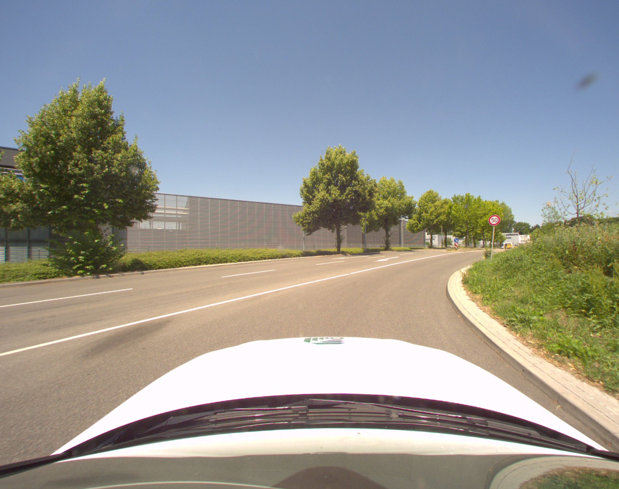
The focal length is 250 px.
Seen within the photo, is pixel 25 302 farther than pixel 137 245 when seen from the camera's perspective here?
No

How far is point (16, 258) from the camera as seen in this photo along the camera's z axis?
13.7 metres

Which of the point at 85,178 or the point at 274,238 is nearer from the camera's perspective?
the point at 85,178

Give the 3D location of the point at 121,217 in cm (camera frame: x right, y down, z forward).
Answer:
(-971, -141, 1327)

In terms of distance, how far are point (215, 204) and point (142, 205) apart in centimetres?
2152

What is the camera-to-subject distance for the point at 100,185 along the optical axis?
1101 cm

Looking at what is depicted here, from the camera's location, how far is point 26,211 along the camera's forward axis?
9.33 meters

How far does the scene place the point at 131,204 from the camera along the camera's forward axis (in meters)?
12.3

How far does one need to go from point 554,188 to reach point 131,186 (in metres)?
19.8

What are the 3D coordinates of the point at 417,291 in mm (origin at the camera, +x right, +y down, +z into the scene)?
(3325, 1413, 7391)

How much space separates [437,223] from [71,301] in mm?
46347

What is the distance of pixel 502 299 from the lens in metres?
5.33

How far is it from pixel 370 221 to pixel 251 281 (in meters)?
21.9

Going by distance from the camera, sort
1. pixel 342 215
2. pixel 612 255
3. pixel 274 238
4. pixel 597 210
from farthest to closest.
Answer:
pixel 274 238
pixel 342 215
pixel 597 210
pixel 612 255

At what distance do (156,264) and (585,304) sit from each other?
18844 mm

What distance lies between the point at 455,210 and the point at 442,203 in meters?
5.38

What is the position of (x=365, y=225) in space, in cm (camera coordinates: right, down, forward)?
(623, -201, 2679)

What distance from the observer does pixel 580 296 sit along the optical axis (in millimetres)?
4122

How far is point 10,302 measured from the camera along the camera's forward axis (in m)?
6.66

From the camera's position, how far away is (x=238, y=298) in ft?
22.0

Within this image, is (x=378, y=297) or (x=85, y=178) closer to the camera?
(x=378, y=297)

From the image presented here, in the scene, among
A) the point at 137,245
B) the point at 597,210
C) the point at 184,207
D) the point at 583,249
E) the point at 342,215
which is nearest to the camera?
the point at 583,249

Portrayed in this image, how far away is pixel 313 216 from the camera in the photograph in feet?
73.2
